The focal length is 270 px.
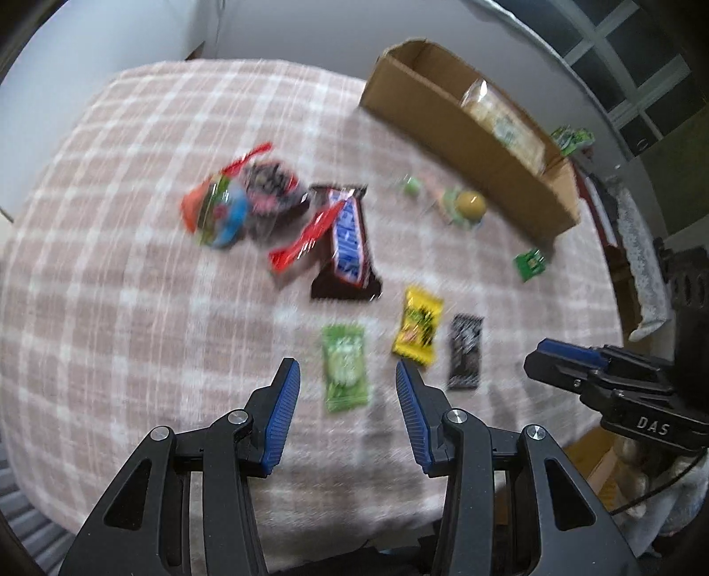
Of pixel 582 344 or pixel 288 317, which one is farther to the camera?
pixel 582 344

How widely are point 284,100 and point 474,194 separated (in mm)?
190

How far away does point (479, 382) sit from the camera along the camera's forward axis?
176 millimetres

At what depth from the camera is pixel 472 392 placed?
172 millimetres

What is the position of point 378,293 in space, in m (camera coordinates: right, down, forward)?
(0.017, -0.001, 0.162)

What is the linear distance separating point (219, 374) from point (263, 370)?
0.079 ft

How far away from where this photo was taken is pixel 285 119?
0.619 feet

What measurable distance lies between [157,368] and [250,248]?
88 millimetres

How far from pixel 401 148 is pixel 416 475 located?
0.26 m

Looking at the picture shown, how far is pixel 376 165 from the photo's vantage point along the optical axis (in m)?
0.20

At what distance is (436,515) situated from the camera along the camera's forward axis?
5.32 inches

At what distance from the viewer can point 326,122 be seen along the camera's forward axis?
201mm

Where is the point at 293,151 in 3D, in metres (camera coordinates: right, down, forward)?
(-0.043, -0.107, 0.182)

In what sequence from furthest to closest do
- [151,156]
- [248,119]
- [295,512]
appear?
[248,119] → [151,156] → [295,512]

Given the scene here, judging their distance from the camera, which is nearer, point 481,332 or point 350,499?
point 350,499

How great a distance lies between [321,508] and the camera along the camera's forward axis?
11.9 cm

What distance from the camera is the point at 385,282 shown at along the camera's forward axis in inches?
6.84

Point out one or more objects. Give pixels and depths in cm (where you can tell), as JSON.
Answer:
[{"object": "crinkly light-green candy wrapper", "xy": [345, 372], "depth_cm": 14.7}, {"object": "soft pink plaid cloth", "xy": [110, 266]}]
